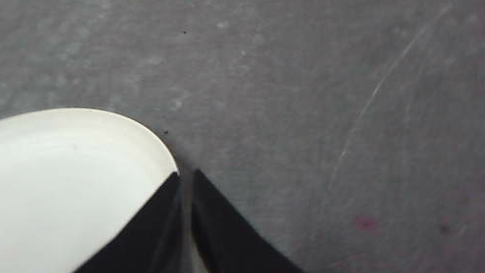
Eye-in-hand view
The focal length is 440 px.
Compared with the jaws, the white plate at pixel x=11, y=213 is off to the left.
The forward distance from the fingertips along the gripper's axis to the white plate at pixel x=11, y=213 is 4.9 in.
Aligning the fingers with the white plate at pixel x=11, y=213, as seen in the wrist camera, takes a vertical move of 4.2 in down.
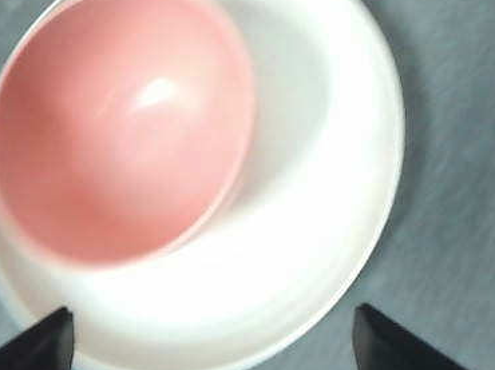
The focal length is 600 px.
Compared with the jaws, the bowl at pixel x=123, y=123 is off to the left.
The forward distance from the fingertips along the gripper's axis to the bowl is 7.5 in.
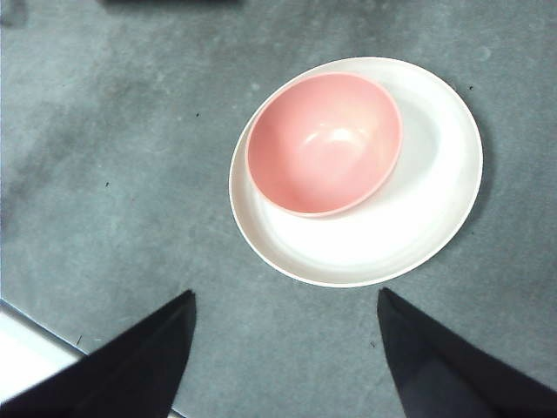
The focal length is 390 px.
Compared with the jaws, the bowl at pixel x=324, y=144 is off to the right.
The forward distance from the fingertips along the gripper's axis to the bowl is 9.7 in.
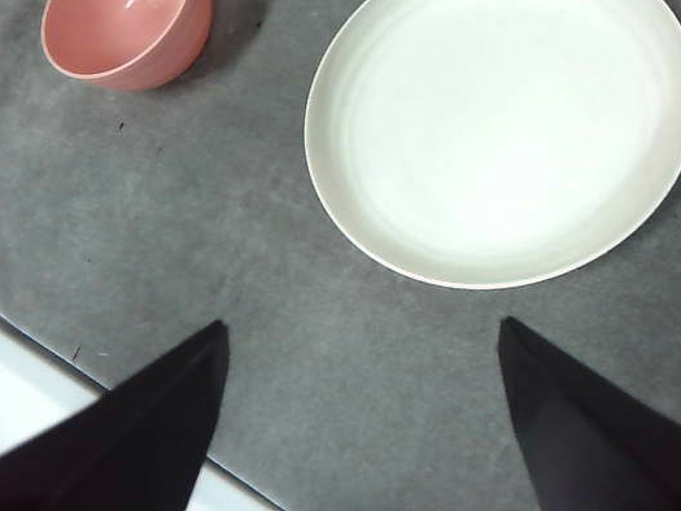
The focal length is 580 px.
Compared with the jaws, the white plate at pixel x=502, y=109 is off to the right.
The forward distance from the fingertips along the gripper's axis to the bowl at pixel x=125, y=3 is 13.5 in.
